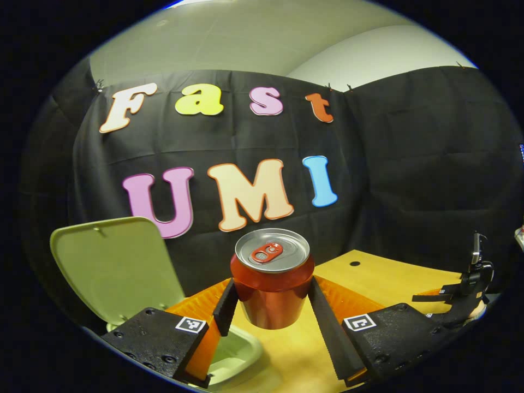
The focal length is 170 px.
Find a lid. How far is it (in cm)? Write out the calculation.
Position in the image: (266, 239)
Endpoints: (235, 250), (309, 250)
Apparent size = 309 - 235 = 74 px
True size ≈ 4.8 cm
Distance from the camera = focal length · true size / apparent size = 170 · 4.8 / 74 = 11.0 cm
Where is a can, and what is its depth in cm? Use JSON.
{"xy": [271, 261], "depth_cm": 9.8}
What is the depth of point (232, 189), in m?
0.654
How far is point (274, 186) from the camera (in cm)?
72.8
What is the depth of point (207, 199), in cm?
61.1
